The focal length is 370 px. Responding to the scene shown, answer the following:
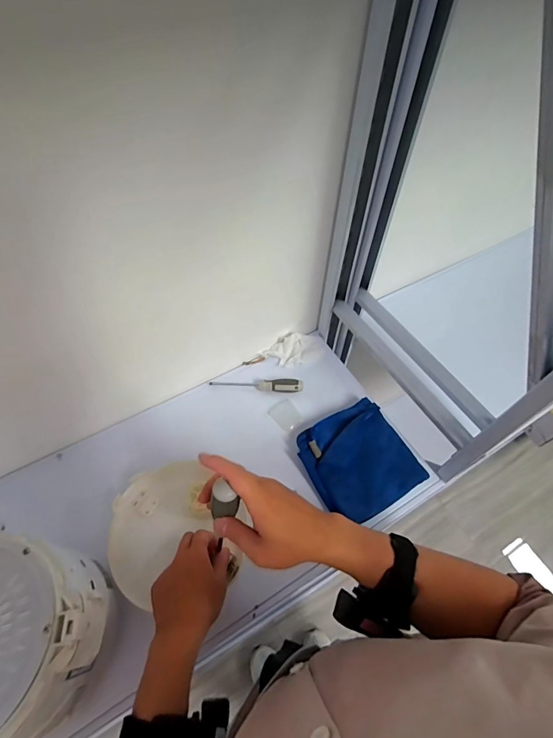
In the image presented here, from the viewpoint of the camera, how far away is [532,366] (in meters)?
0.42

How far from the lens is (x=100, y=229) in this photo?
1.932 ft

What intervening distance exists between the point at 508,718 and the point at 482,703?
0.047 feet

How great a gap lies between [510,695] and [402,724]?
0.07 metres

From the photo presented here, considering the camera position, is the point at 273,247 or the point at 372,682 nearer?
the point at 372,682

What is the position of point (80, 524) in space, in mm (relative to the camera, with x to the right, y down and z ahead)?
(-318, 252, 598)

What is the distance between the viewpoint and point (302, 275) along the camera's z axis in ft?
2.31

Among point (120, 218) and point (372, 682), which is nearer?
point (372, 682)

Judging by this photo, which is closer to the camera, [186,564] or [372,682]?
[372,682]

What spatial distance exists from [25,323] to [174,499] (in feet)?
1.22

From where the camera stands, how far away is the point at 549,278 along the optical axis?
1.222ft

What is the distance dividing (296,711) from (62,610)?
0.25 m

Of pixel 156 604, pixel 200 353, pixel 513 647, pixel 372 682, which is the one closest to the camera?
pixel 513 647

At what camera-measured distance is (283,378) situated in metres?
0.74

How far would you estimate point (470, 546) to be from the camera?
4.827 feet

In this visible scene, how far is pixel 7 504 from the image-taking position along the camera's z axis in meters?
0.61

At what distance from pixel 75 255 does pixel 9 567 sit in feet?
1.44

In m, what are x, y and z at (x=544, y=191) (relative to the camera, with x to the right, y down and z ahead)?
(0.244, -0.161, 0.335)

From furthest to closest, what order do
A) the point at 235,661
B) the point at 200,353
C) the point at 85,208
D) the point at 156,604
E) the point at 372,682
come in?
the point at 235,661, the point at 200,353, the point at 85,208, the point at 156,604, the point at 372,682

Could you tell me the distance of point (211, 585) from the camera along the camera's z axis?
0.46 m

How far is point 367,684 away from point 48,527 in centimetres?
52.2

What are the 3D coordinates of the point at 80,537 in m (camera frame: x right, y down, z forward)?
(-0.311, 0.268, 0.583)

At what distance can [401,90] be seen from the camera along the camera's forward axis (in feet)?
1.51
